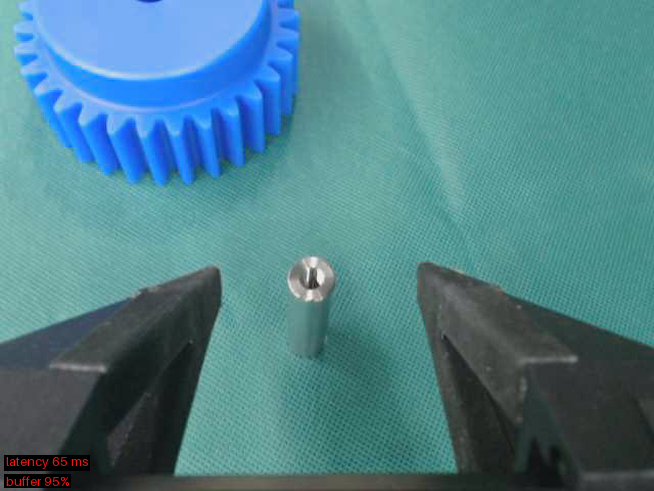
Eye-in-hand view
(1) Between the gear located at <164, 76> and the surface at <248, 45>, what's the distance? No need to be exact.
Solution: Estimated: 2 centimetres.
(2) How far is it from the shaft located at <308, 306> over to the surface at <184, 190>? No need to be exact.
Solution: That's roughly 6 centimetres.
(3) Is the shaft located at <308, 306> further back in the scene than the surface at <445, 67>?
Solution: no
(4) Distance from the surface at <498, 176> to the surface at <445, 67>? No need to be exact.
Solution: Roughly 4 centimetres in a straight line.
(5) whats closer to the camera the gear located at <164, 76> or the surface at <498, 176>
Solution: Looks like the gear located at <164, 76>.
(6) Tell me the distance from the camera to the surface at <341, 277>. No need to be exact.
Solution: That's 17 centimetres.
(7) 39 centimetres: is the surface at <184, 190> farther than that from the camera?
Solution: no
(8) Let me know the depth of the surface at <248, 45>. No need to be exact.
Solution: Estimated at 16 centimetres.
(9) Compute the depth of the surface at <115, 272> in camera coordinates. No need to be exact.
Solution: It's about 17 centimetres away.
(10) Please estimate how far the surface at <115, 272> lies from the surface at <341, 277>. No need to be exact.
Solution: It comes to 6 centimetres.
